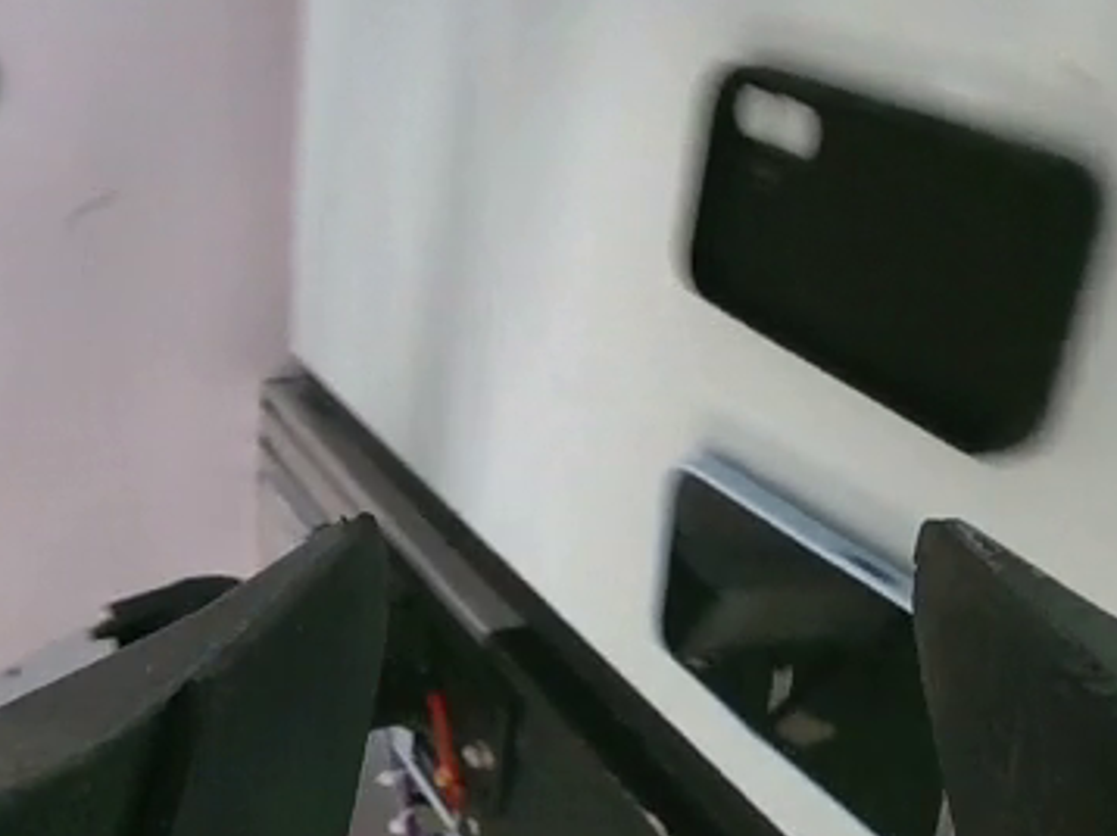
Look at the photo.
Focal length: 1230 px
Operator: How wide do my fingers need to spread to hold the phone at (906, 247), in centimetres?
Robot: 7.6 cm, roughly.
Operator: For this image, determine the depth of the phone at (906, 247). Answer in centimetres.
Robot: Somewhere near 31.9 cm.
